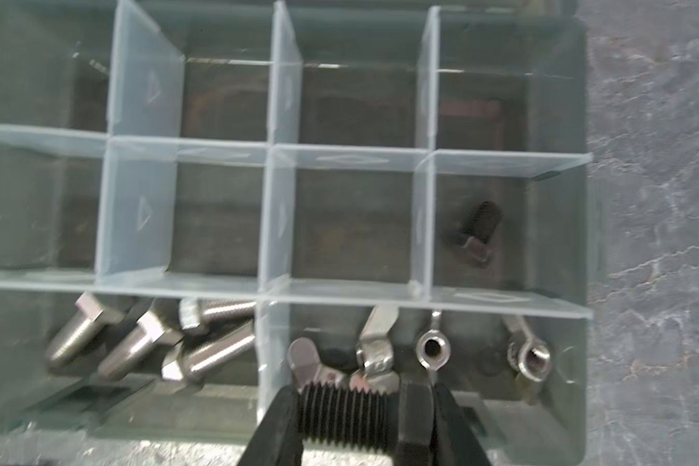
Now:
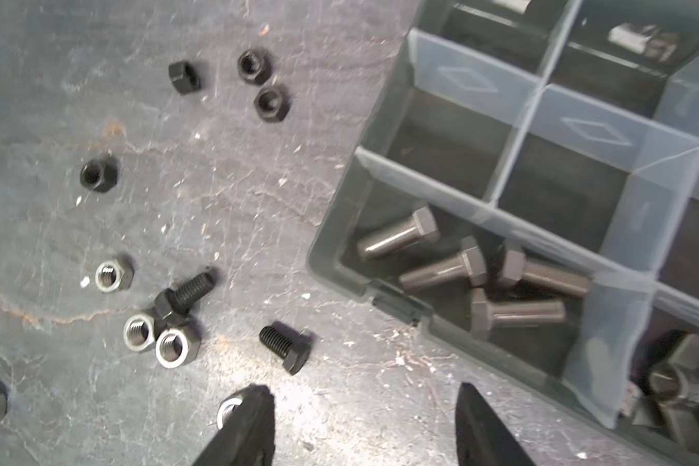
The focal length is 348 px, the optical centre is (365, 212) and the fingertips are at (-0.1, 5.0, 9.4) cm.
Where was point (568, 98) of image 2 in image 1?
[142, 143]
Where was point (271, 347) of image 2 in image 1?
out of view
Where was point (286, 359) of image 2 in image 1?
out of view
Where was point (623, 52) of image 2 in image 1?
[252, 53]
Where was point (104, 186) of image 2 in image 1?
out of view
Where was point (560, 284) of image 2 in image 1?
[236, 311]
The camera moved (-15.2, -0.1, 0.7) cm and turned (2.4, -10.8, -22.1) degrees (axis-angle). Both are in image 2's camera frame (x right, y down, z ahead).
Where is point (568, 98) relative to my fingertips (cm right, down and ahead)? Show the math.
In image 1: (142, 143)
Lens distortion: small
With the camera's turn undone = (142, 143) rotated by (-2.4, 10.8, 22.1) degrees = (260, 104)
Disparity in x = 260 - 568 = -308 px
Pixels from centre = 260 - 365 = -105 px
Depth = (focal length · move right - pixels from centre · move ahead) / disparity = (348 · (-15.2) - (-105) · 0.7) / (-308) = (-5289.6 - (-73.5)) / (-308) = -5216.1 / (-308) = 16.9 cm
Right of the camera ≈ 9.9 cm
Down from the camera ≈ -5.2 cm
From the fingertips = (right, down, depth) - fingertips = (9.9, -5.2, 16.9) - (-0.1, 5.0, 9.4) = (10.0, -10.2, 7.5) cm
Would closing now pinch that exact spot? no
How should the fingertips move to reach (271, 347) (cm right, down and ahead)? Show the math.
In image 1: out of view, so can't triangulate
Estimated depth ≈ 21.9 cm
Right of the camera ≈ -5.9 cm
Down from the camera ≈ 7.9 cm
From the fingertips = (right, down, depth) - fingertips = (-5.9, 7.9, 21.9) - (-0.1, 5.0, 9.4) = (-5.8, 2.9, 12.5) cm
Would closing now pinch that exact spot? no
